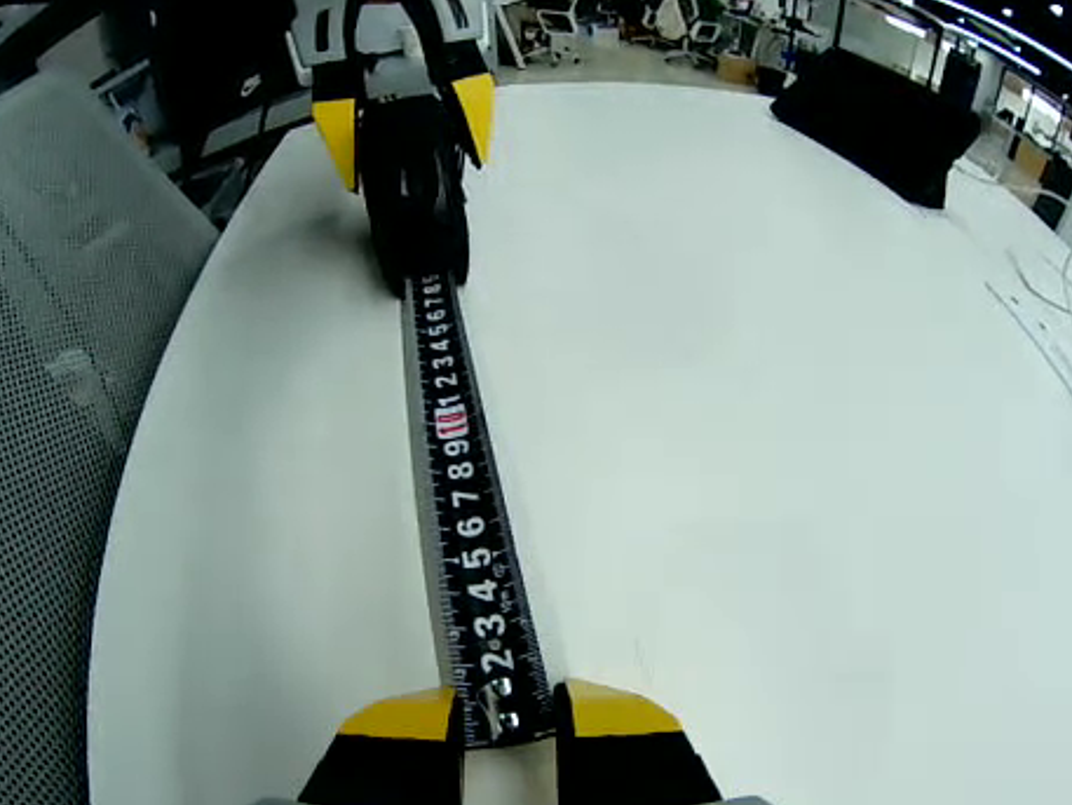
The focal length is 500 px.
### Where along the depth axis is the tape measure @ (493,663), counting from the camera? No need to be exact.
About 13 cm.

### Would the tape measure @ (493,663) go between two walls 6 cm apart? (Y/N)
Y.

